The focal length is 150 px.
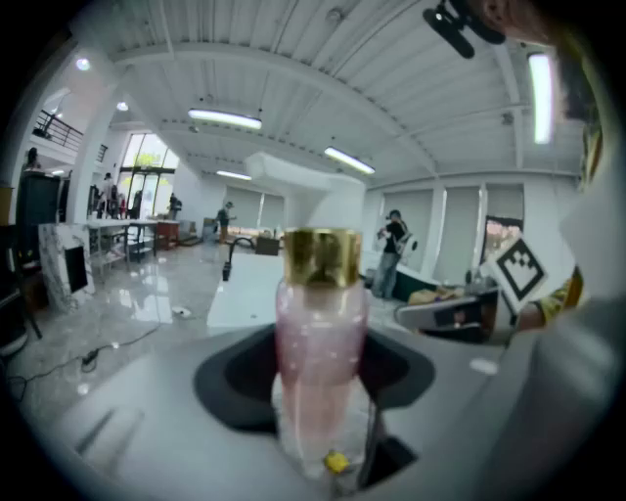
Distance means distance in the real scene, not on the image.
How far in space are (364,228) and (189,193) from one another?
649.8 cm

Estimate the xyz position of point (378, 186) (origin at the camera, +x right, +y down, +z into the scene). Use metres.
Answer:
(1.855, -1.884, 3.885)

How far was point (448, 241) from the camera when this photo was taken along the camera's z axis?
2.48 m

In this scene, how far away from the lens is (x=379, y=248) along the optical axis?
13.109ft

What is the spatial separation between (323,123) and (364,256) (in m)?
3.13

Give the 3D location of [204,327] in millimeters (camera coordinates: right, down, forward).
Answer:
(-981, 686, 1059)

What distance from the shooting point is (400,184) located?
343.4cm

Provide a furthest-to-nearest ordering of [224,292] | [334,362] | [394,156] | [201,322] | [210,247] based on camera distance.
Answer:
[210,247]
[394,156]
[201,322]
[224,292]
[334,362]

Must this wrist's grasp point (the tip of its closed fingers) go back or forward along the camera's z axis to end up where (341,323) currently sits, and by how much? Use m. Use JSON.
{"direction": "back", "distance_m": 0.044}

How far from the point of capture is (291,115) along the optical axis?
75.53 inches

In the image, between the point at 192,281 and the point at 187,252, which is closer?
the point at 192,281

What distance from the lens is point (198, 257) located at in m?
2.98

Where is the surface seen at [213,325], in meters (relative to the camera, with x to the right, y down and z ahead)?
(-0.394, 0.292, 0.477)

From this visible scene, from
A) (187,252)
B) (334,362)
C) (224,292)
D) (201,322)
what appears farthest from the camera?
(187,252)

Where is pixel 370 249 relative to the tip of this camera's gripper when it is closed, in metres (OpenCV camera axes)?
(1.674, -0.116, 4.148)

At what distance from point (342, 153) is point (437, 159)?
1.94m

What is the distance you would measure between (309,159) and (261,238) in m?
2.12

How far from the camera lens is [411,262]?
3.19 m

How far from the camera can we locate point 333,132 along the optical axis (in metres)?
2.25

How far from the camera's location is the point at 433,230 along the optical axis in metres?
2.66

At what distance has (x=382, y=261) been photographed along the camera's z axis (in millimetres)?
2522

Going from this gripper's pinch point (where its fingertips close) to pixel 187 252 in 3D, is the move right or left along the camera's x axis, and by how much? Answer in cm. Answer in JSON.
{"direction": "left", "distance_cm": 328.9}

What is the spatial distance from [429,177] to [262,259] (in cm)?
389.5

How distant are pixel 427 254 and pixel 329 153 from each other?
9.675 ft

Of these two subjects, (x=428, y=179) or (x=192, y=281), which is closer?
(x=192, y=281)

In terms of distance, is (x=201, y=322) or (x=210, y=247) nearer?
(x=201, y=322)

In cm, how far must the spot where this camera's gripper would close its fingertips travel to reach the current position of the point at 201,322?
158.3
